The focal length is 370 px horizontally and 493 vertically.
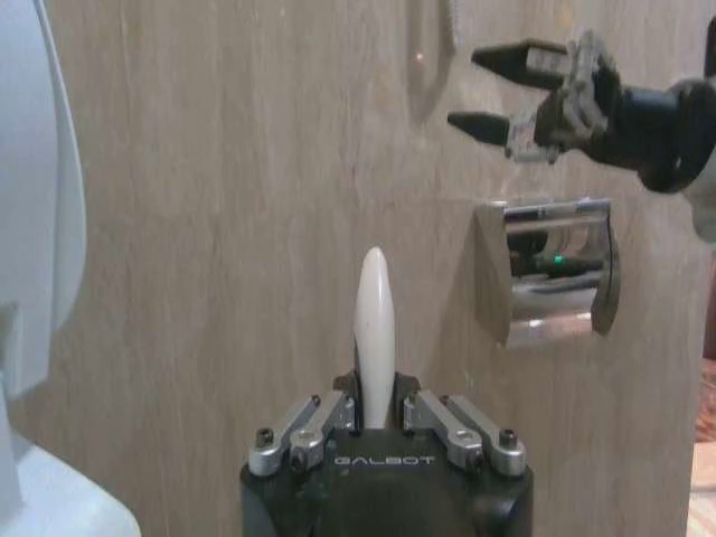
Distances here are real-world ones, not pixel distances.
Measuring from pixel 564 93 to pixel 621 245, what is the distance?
0.354 m

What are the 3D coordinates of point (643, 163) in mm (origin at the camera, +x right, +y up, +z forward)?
(245, 71, 308)

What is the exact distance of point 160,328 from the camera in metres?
0.491

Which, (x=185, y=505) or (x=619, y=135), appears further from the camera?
(x=185, y=505)

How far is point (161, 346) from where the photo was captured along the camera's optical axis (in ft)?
1.616

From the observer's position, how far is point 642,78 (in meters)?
0.495

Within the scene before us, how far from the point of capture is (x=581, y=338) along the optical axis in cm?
53.7

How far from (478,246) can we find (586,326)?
0.160 meters

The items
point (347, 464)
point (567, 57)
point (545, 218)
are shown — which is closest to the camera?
point (347, 464)

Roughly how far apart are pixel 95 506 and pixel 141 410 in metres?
0.311

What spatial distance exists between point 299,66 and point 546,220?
0.342m

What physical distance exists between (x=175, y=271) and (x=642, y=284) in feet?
2.184

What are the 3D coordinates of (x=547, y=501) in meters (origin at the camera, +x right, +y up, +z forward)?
(0.291, -0.262, 0.555)

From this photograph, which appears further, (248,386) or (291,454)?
(248,386)

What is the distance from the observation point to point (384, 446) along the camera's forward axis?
13.4cm

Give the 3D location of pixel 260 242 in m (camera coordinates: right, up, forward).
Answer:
(-0.133, 0.032, 0.489)

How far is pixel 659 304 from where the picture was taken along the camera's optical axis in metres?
0.536

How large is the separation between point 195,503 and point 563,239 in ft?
1.812

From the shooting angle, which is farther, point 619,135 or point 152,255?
point 152,255

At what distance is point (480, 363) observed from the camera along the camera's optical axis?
20.40 inches

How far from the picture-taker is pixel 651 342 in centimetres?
54.5

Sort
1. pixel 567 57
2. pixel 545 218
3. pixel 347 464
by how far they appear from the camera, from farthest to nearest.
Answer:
pixel 545 218, pixel 567 57, pixel 347 464

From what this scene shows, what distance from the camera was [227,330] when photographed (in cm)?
49.5
